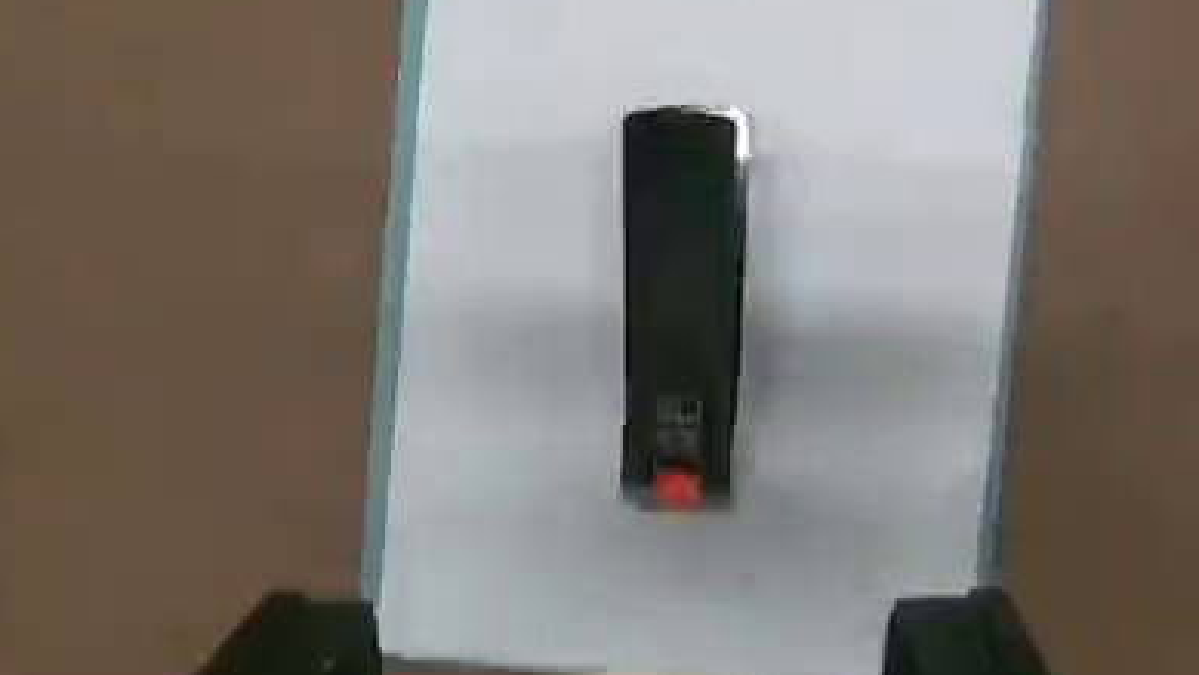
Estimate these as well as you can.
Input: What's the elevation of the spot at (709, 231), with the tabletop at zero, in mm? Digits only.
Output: 83
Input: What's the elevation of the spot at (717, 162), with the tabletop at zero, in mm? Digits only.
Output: 90
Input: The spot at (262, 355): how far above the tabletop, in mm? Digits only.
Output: 0
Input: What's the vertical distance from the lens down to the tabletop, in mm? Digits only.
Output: 417
